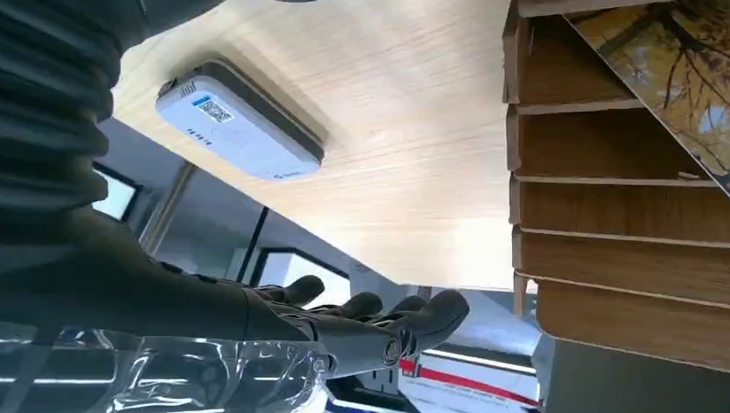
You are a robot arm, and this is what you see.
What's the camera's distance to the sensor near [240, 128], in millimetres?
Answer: 289 mm
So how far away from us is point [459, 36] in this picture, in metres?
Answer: 0.206 m
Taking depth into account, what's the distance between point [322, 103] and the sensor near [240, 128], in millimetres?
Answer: 65 mm
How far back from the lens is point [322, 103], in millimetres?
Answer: 288 mm
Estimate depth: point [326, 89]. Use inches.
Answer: 10.8 in
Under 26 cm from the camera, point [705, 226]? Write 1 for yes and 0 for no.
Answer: 1
